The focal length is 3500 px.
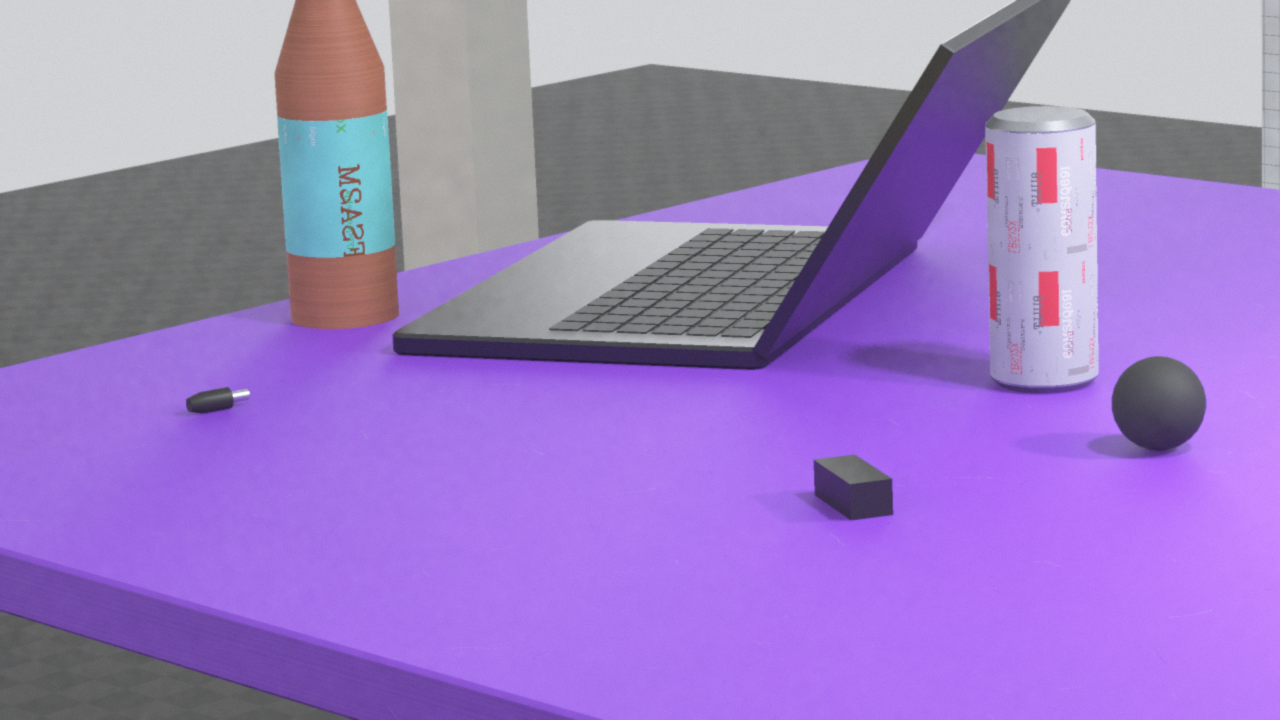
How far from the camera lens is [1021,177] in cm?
167.9

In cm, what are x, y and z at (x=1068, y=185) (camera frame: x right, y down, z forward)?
(20.5, -8.4, 167.9)

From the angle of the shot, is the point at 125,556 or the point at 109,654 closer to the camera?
the point at 125,556

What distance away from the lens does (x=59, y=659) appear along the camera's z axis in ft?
12.84

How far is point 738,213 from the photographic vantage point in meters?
2.18

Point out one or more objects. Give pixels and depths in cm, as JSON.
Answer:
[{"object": "laptop", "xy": [744, 267], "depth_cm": 196.4}, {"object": "block", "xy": [853, 487], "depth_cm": 150.2}]

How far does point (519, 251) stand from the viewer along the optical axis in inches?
82.43

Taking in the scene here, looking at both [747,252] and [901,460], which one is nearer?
[901,460]

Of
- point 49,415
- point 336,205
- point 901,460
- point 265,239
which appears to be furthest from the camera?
point 265,239

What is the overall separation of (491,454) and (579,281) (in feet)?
1.06

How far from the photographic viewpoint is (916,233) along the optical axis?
6.613 feet

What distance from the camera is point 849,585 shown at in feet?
4.64

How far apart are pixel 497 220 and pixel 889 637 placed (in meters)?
1.73

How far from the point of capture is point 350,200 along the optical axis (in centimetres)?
189.5

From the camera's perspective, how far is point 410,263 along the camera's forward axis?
3098mm

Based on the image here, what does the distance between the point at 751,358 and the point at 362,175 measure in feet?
0.85

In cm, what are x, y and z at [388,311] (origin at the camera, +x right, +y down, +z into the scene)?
(-13.8, -2.7, 192.2)

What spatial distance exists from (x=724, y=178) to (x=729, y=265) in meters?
4.63
